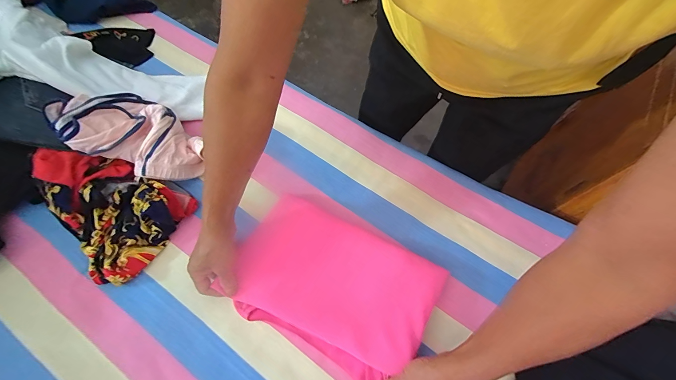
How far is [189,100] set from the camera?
57.0 cm

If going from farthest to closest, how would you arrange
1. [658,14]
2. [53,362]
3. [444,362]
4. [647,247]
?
[53,362] > [444,362] > [647,247] > [658,14]

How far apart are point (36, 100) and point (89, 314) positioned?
357 mm

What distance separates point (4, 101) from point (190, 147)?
0.284 metres

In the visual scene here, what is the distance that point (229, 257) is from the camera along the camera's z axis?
1.276 feet

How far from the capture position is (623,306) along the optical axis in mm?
220

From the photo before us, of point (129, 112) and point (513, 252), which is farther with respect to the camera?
point (129, 112)

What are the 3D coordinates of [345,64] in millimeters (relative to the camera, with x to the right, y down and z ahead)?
(37, -589, 1341)

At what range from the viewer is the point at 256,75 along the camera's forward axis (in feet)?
0.975

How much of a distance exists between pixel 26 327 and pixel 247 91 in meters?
0.463

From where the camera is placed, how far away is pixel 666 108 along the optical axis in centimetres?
41.3

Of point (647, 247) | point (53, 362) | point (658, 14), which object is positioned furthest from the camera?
point (53, 362)

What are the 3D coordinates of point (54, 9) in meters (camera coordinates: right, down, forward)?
(-0.628, -0.401, 0.633)

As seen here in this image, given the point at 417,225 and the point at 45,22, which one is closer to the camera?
the point at 417,225

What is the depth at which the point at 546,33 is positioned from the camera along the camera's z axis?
0.628 ft

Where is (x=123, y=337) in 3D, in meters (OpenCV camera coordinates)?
(-0.316, 0.217, 0.420)

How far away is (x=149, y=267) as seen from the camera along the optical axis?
44.7 centimetres

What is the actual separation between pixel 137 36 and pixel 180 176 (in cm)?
40.9

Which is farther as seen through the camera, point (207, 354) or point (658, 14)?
point (207, 354)

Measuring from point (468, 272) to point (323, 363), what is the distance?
25.8cm

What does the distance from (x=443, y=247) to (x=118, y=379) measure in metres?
0.534

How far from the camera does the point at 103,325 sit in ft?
1.380

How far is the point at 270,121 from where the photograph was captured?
13.97 inches
